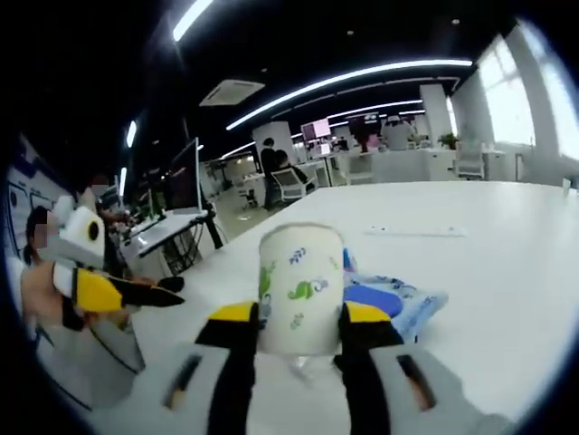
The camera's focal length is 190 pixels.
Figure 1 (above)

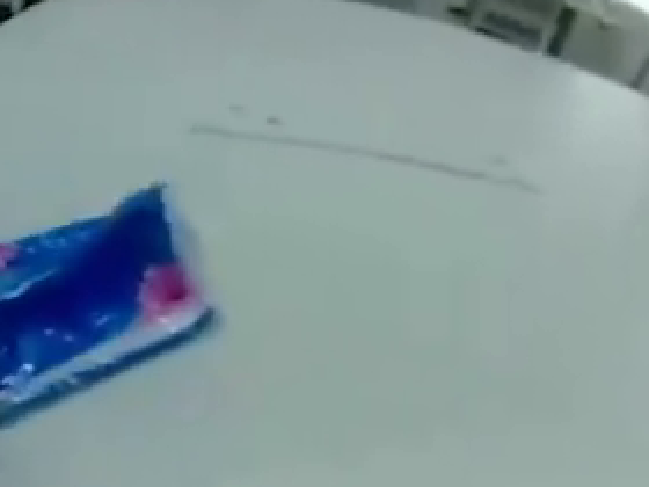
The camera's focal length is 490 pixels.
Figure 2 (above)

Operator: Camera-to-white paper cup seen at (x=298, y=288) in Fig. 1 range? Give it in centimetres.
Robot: That's 9.7 cm.
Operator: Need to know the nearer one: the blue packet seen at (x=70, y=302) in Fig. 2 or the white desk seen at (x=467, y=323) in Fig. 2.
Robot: The blue packet is closest.
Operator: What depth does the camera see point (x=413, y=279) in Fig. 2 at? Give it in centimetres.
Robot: The camera is 28.2 cm from point (x=413, y=279) in Fig. 2.
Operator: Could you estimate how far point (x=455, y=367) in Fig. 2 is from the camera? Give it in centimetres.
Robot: Depth: 23.4 cm.
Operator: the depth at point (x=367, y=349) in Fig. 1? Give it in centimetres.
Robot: Maybe 6.3 cm.
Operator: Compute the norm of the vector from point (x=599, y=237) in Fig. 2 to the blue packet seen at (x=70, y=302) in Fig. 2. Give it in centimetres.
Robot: I'd say 37.7 cm.
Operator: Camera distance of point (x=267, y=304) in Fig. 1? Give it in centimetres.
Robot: Its depth is about 9.7 cm.
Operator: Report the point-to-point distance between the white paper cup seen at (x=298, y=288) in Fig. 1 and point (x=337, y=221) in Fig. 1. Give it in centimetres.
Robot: Estimated: 55.0 cm.
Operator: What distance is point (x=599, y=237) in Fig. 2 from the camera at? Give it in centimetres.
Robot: Its depth is about 35.8 cm.
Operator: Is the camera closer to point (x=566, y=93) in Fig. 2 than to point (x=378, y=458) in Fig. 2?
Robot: no
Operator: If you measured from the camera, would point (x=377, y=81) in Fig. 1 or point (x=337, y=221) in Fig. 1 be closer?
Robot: Going with point (x=337, y=221) in Fig. 1.
